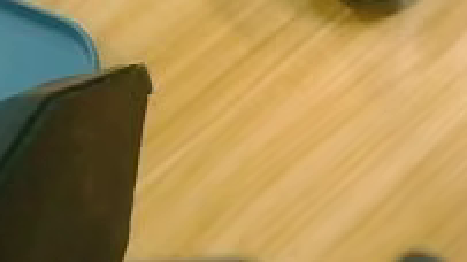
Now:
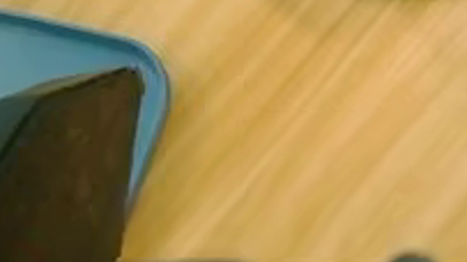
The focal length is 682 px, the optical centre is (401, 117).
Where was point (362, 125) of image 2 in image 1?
[279, 134]
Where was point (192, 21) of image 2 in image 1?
[133, 13]
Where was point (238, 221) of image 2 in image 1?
[142, 209]
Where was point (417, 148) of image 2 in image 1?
[327, 163]
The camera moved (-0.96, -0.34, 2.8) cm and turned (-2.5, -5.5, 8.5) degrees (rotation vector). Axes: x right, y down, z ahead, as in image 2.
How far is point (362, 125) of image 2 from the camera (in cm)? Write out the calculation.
In image 1: (279, 134)
Lens distortion: small
Corrected for the turn = (279, 134) rotated by (2.5, 5.5, -8.5) degrees = (347, 117)
Disparity in x = 347 - 362 = -15 px
Pixels from centre = 347 - 401 = -54 px
Depth = (focal length * move right - pixels from centre * move ahead) / disparity = (682 * (-0.96) - (-54) * 2.8) / (-15) = (-654.72 - (-151.2)) / (-15) = -503.52 / (-15) = 33.6 cm
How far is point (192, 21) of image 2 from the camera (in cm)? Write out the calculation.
In image 1: (133, 13)
Lens distortion: small
Corrected for the turn = (133, 13) rotated by (2.5, 5.5, -8.5) degrees = (190, 21)
Disparity in x = 190 - 192 = -2 px, too small to triangulate
Estimated depth: about 36.9 cm
